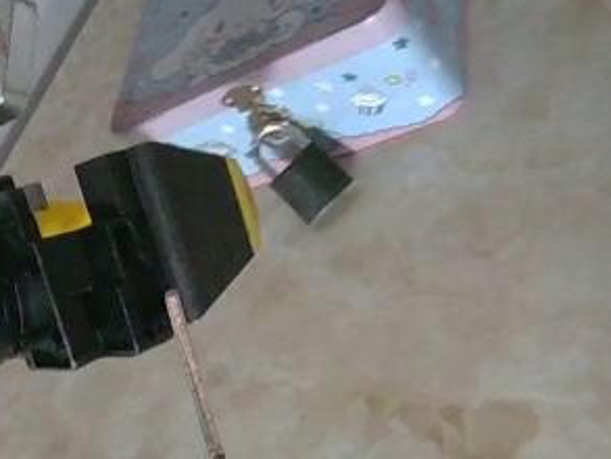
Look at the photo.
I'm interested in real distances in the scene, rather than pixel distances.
<question>What's the distance between the spot at (182, 218) and the spot at (251, 326)? No need to be exact.</question>
<answer>It's about 148 mm.</answer>
<question>Is it the case that the spot at (503, 382) is closer to the camera than the spot at (251, 326)?</question>
<answer>Yes</answer>
<question>Distance of the spot at (430, 167) from camera < 310 mm?</question>
<answer>No</answer>
<question>From the camera's point of view, is the spot at (182, 218) or the spot at (23, 126) farther away?</question>
<answer>That's the spot at (23, 126).</answer>
<question>please estimate depth for the spot at (478, 103)
No need to be exact.</question>
<answer>391 mm or so.</answer>
